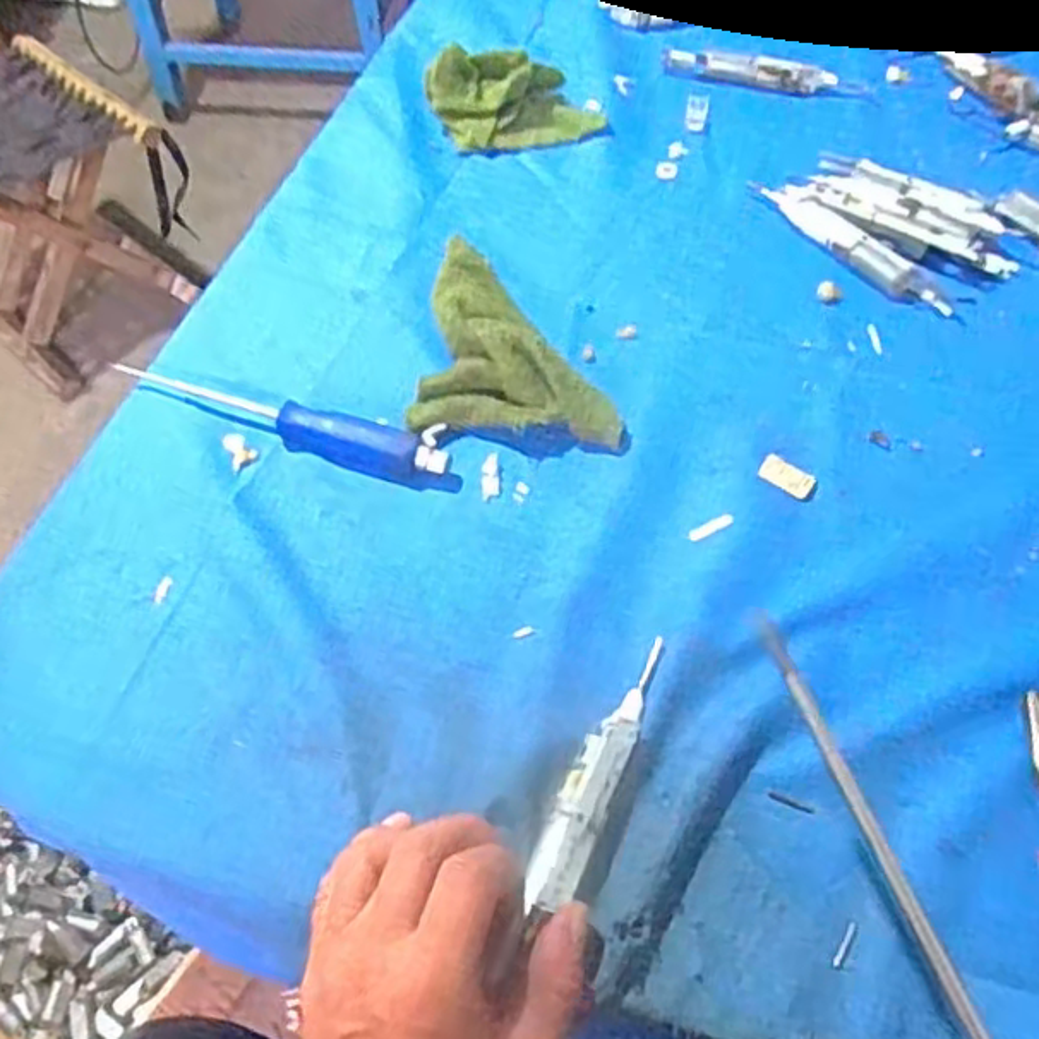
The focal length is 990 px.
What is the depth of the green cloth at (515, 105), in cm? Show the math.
Edges: (427, 103), (602, 113)
True span across the line of sight ≈ 11.6 cm
Span in the image = √((602 - 427)² + (113 - 103)²) = 175 px
Distance from the camera = focal length · true span / span in the image = 990 · 11.6 / 175 = 65.6 cm
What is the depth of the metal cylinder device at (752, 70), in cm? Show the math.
Edges: (664, 56), (864, 91)
True span across the line of sight ≈ 14.4 cm
Span in the image = √((864 - 664)² + (91 - 56)²) = 203 px
Distance from the camera = focal length · true span / span in the image = 990 · 14.4 / 203 = 70.2 cm
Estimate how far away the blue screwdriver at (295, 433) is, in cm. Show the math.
Edges: (113, 368), (450, 466)
True span across the line of sight ≈ 17.7 cm
Span in the image = √((450 - 113)² + (466 - 368)²) = 351 px
Distance from the camera = focal length · true span / span in the image = 990 · 17.7 / 351 = 49.9 cm
